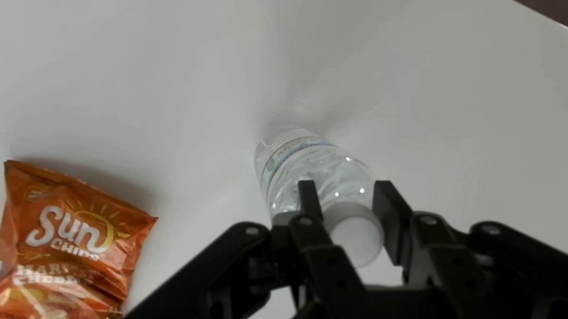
How far from the camera would you say the spot at (433, 56) is (meters)? -> 0.358 meters from the camera.
The spot at (333, 96) — depth (meters)? -> Roughly 0.349 meters from the viewpoint.
Work out how far the spot at (185, 272) is from the camera's viewpoint. I need it in meters. -> 0.098 meters.
